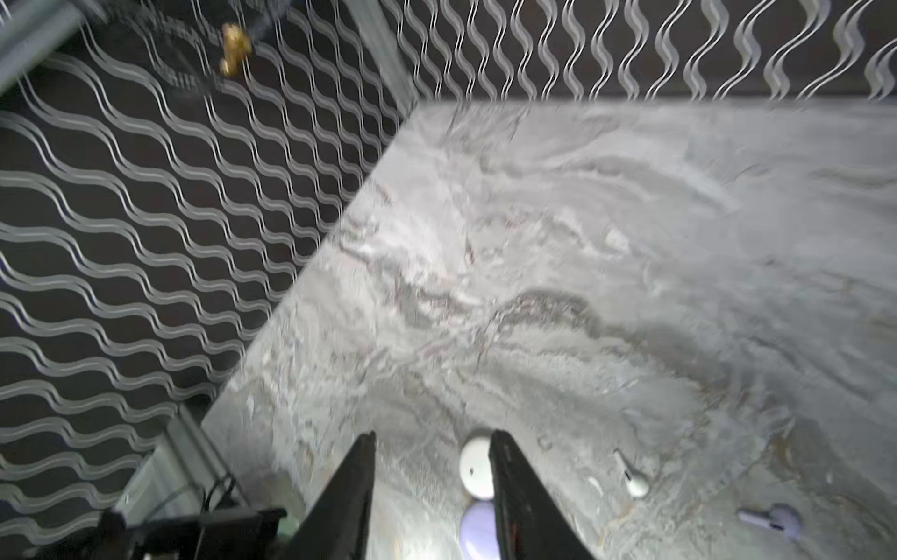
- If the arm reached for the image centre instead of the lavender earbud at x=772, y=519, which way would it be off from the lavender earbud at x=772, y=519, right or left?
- Left
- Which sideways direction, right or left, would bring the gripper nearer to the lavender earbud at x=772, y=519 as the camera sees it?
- Right
